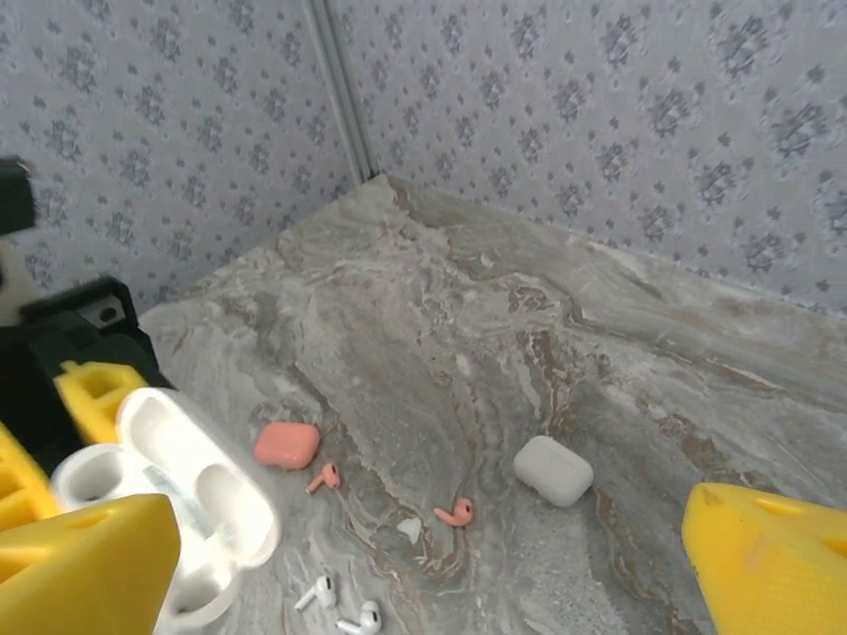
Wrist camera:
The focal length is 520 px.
Q: Which half of the photo should I crop off to remove the part of the salmon-orange closed case at (287, 446), left or right?
A: left
Q: Gust hitting the salmon-orange closed case at (287, 446) on its outward-facing side: would it move right or left in the photo?
A: right
